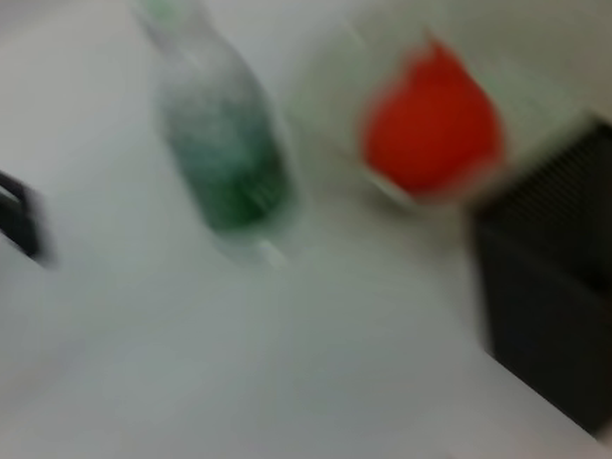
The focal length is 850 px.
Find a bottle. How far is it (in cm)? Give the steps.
Position in the image: (214, 117)
Endpoints: (159, 120), (261, 90)
Size in the image = sqrt((261 - 159)**2 + (120 - 90)**2) = 106 px
True size ~ 5.8 cm
Depth = focal length * true size / size in the image = 850 * 5.8 / 106 = 46.5 cm
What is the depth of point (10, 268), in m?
0.572
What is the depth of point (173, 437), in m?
0.434
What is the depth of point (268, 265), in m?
0.498
